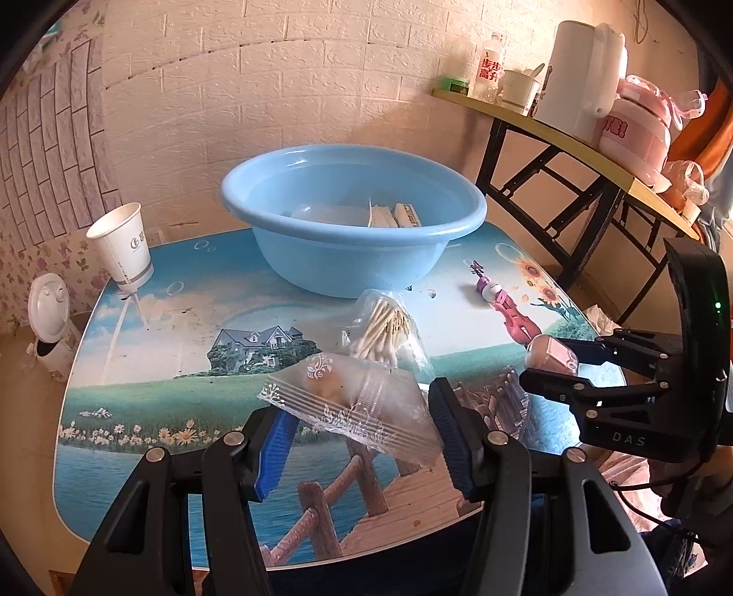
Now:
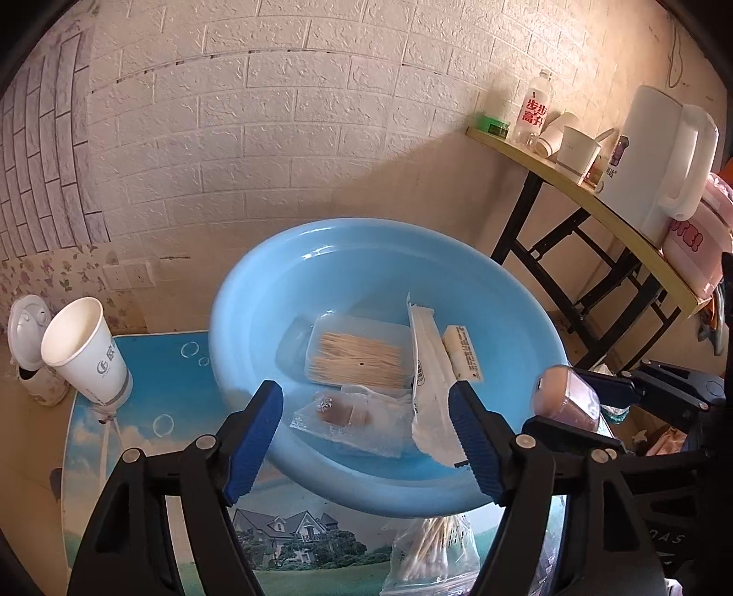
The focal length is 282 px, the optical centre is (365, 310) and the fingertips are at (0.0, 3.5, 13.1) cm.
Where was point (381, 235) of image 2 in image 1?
[345, 154]
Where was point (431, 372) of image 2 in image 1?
[379, 226]
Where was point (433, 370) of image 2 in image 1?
[382, 225]
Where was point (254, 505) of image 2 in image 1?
[237, 324]
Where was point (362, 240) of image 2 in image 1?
[333, 158]
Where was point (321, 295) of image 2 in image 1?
[300, 198]
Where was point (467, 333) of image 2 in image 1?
[413, 208]
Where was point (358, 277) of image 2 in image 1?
[329, 185]
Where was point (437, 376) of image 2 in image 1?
[384, 226]
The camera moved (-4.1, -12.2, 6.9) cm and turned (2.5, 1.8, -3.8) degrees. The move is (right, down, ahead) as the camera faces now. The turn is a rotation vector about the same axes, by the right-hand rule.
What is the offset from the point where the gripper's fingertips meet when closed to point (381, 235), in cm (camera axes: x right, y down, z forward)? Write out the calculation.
In image 1: (345, 154)
Lens distortion: too large to triangulate
Depth by eye ≈ 27.4 cm
Right of the camera ≈ 1.6 cm
Down from the camera ≈ -7.5 cm
From the fingertips = (right, down, depth) − fingertips = (1.6, -7.5, 27.4) − (0.0, 3.5, 13.1) = (1.6, -11.0, 14.3) cm
Between the fingers? no
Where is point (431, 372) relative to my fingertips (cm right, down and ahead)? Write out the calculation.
In image 1: (379, 226)
Lens distortion: small
Corrected for the turn = (379, 226) rotated by (-2.5, -1.8, 3.8) degrees = (375, 240)
Parallax in y = 240 − 372 = -132 px
Pixels from centre = 240 − 310 = -70 px
Depth = (focal length × move down − pixels from centre × move ahead) ÷ parallax = (282 × (-12.2) − (-70) × 6.9) ÷ (-132) = (-3440.4 − (-483)) ÷ (-132) = -2957.4 ÷ (-132) = 22.4 cm
Right of the camera ≈ 5.4 cm
Down from the camera ≈ 5.1 cm
From the fingertips = (right, down, depth) − fingertips = (5.4, 5.1, 22.4) − (0.0, 3.5, 13.1) = (5.4, 1.6, 9.3) cm
Between the fingers? no
